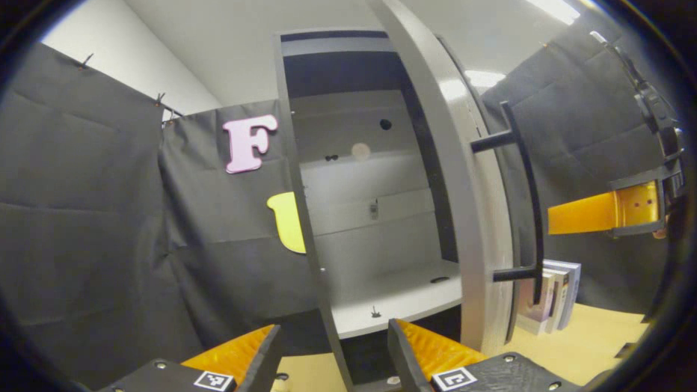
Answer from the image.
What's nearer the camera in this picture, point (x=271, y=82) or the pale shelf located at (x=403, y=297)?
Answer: the pale shelf located at (x=403, y=297)
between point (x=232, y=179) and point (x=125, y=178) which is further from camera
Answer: point (x=232, y=179)
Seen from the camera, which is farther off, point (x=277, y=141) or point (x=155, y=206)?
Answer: point (x=277, y=141)
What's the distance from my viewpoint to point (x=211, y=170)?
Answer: 95.0 cm
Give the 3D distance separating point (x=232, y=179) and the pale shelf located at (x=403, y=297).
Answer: 87.9 cm
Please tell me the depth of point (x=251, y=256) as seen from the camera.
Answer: 86.0 cm
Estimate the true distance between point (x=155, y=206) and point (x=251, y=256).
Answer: 50.0 cm
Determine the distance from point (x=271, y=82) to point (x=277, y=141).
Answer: 185.0 cm
